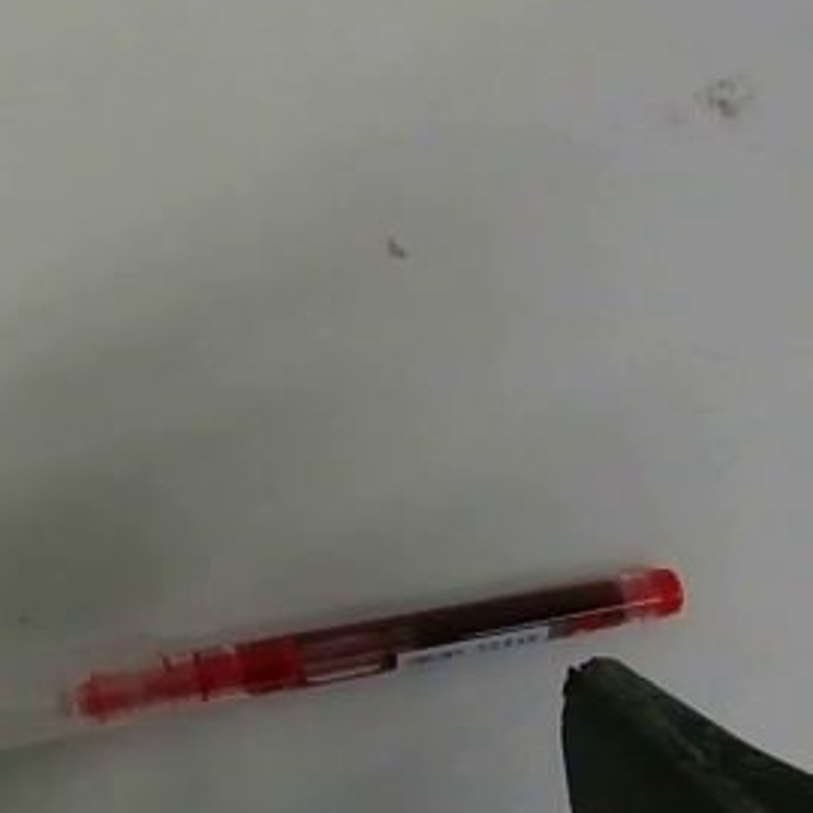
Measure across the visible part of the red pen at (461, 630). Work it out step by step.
True size ≈ 11.7 cm
Opposite edges: (63, 702), (682, 591)
Size in pixels = √((682 - 63)² + (702 - 591)²) = 629 px
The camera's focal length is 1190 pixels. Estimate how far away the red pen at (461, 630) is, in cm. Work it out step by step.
Distance = focal length · true size / size in pixels = 1190 · 11.7 / 629 = 22.1 cm
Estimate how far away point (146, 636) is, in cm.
20.4
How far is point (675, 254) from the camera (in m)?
0.238
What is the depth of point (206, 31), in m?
0.217
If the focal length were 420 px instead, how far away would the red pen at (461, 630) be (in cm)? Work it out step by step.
Distance = focal length · true size / size in pixels = 420 · 11.7 / 629 = 7.8 cm
